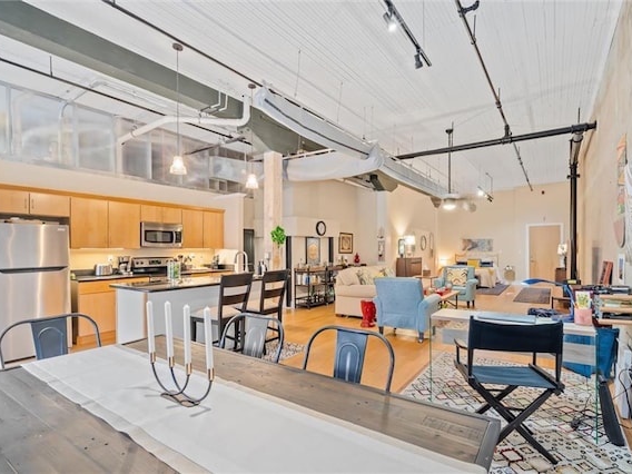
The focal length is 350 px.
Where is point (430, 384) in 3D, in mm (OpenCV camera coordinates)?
(1061, 1367, 3257)

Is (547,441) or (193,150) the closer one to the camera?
(547,441)

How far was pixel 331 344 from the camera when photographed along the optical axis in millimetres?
4723

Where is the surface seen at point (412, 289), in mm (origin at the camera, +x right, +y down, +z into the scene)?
(1304, 712, 4745)

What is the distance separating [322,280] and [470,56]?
5631mm

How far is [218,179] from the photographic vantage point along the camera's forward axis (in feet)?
25.8

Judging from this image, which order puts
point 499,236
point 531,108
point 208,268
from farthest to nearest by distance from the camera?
point 499,236 → point 208,268 → point 531,108

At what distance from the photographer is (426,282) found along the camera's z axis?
32.0 feet

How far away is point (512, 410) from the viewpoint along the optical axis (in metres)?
2.60

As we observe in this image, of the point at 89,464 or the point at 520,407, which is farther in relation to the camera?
the point at 520,407

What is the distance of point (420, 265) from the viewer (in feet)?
38.5

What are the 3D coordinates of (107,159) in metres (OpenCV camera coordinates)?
(-3.56, -1.32, 6.15)

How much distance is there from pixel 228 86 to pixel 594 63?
4498 mm

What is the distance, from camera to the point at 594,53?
12.8 ft

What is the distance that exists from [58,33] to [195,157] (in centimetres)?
413

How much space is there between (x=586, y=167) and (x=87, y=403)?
8.31 metres

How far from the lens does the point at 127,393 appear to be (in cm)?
150

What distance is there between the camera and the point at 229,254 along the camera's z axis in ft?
24.3

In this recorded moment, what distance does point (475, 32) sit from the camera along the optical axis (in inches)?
137

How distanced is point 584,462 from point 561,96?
15.7 feet

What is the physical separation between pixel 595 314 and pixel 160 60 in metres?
4.91

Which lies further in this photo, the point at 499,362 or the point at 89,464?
the point at 499,362

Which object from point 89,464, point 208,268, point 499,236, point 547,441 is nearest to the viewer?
point 89,464
